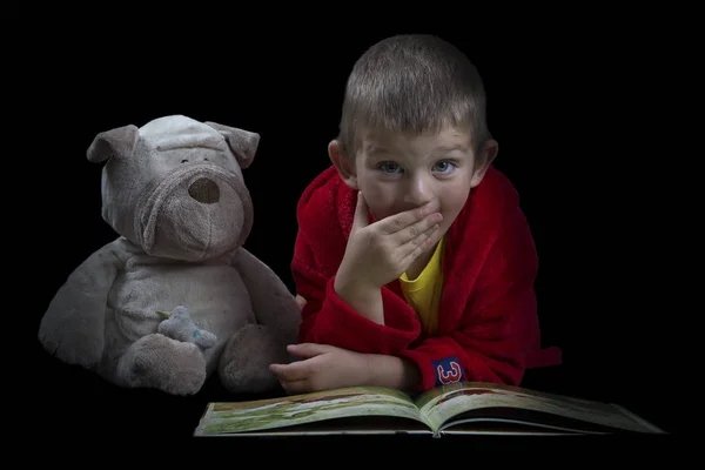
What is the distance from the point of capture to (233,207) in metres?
2.29

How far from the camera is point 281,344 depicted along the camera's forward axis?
2.30 metres

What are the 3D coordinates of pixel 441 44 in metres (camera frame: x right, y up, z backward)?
(0.18, 0.39, -2.13)

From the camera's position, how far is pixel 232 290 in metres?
2.35

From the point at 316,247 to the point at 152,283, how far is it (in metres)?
0.37

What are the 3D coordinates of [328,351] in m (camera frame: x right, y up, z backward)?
(-0.05, -0.24, -2.12)

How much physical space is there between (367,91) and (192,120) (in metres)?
0.49

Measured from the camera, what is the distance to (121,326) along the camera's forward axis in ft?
7.43

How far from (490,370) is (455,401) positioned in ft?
0.94

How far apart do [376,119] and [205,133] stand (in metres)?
0.47

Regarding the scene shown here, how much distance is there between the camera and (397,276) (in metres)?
2.10

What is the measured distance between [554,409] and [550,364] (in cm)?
56

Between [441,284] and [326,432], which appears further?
[441,284]

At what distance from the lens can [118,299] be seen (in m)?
2.29

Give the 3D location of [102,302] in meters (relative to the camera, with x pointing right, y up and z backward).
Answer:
(-0.54, -0.15, -2.29)

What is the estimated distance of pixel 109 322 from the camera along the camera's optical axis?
2.29m

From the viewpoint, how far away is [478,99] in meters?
2.10

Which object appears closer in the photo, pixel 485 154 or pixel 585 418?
pixel 585 418

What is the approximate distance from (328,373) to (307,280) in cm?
34

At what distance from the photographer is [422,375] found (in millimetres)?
2121
